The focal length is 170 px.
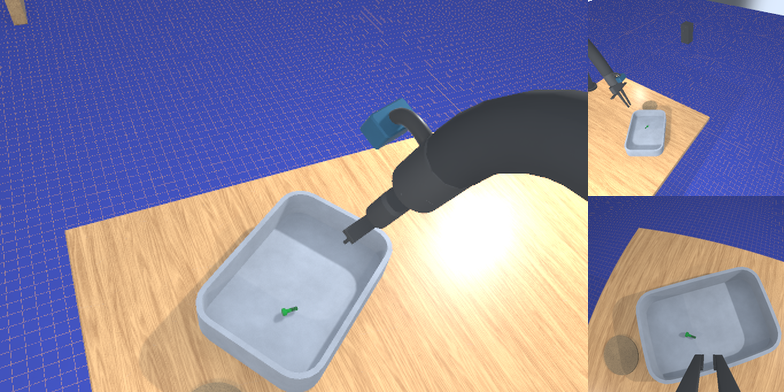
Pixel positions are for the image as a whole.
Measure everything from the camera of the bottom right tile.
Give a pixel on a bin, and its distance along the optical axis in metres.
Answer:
(709, 316), 0.371 metres

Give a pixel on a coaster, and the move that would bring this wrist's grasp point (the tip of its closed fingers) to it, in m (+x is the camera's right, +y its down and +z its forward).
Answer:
(621, 355), offset (-0.178, 0.085, 0.210)

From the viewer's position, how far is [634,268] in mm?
448

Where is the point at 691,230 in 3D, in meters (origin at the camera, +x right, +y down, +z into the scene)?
(0.036, -0.550, 1.363)

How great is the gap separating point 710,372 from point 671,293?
7.57 inches

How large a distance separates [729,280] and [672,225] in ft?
3.92

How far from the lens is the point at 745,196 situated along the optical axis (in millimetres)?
1496

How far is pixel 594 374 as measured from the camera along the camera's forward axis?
34.9cm

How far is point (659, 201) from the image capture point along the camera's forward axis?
158.0 cm

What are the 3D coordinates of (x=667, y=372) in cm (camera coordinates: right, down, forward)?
(-4.5, 17.2, 33.4)

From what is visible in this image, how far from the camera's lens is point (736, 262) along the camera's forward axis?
0.42 meters

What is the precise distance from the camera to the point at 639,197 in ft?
5.46

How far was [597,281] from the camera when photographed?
1285 millimetres

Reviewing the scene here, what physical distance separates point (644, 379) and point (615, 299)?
0.22 meters

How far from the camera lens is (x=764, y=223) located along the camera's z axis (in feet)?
4.35

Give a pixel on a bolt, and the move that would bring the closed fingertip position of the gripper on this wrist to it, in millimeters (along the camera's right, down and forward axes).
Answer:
(690, 335), offset (-13, 31, 203)

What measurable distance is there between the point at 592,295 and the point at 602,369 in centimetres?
107.5
